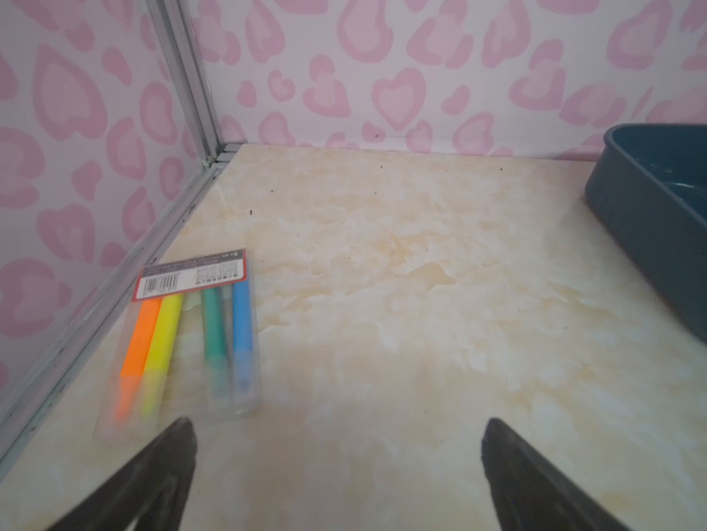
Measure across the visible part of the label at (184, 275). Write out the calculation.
Physical span: about 9.2 cm
Opposite edges: (135, 285), (246, 264)
Apparent span = sqrt((246 - 135)^2 + (285 - 264)^2) = 113 px
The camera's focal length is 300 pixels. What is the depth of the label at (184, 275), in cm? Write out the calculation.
Distance = focal length * physical span / apparent span = 300 * 9.2 / 113 = 24.4 cm
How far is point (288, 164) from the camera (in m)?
0.408
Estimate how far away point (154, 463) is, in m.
0.075
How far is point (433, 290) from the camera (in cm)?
26.1
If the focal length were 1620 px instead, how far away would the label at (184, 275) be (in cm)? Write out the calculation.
Distance = focal length * physical span / apparent span = 1620 * 9.2 / 113 = 131.9 cm
